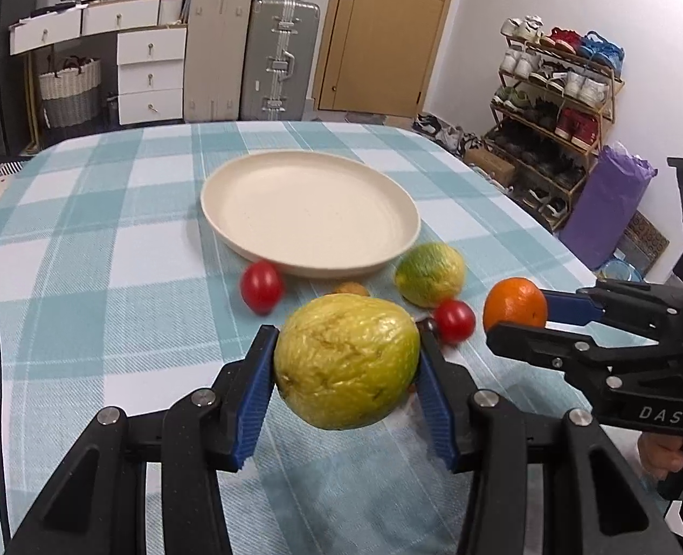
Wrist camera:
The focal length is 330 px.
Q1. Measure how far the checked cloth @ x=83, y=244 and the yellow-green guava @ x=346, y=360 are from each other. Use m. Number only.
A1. 0.315

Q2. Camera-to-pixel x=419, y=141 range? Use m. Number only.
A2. 0.660

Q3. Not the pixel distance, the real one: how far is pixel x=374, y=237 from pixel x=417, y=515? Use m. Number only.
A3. 0.269

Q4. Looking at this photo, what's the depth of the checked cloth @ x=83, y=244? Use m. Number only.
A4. 0.261

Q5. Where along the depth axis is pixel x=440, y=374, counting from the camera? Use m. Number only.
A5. 0.090

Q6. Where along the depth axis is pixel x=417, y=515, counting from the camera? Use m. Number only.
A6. 0.159

